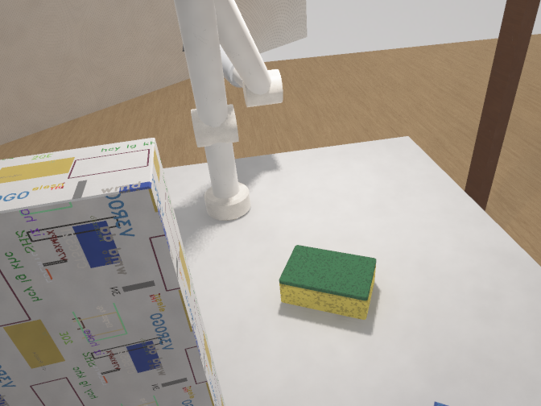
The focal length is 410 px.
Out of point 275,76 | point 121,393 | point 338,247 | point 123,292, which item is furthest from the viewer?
point 275,76

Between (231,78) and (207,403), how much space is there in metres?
0.574

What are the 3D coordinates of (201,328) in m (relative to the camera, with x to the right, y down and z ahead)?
(-0.050, 0.092, 0.304)

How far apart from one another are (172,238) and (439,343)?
0.343 m

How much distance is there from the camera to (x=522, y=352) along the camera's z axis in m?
0.419

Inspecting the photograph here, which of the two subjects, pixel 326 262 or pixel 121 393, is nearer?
pixel 121 393

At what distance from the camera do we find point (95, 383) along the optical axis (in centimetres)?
25.5

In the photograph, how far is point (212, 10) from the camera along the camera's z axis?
1.488 ft

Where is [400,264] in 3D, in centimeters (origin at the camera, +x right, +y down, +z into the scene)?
(17.7, 8.4, 54.4)

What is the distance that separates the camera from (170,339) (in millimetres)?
248

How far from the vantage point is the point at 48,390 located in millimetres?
250

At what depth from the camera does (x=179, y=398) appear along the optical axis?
28.1 centimetres

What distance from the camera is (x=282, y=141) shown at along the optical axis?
2838 millimetres

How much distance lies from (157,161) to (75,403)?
0.530ft

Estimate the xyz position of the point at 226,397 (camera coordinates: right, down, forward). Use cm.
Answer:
(-4.4, 19.5, 41.2)

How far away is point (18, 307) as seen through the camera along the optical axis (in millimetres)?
213

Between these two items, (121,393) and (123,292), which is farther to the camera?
(121,393)

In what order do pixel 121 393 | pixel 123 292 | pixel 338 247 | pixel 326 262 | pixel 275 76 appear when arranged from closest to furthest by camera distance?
pixel 123 292 → pixel 121 393 → pixel 326 262 → pixel 338 247 → pixel 275 76

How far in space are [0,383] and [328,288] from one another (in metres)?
0.316

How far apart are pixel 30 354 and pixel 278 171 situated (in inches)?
23.01

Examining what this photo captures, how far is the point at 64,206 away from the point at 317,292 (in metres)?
0.338

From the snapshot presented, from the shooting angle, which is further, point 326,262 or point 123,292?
point 326,262

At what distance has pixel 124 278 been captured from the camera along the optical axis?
21.6 centimetres
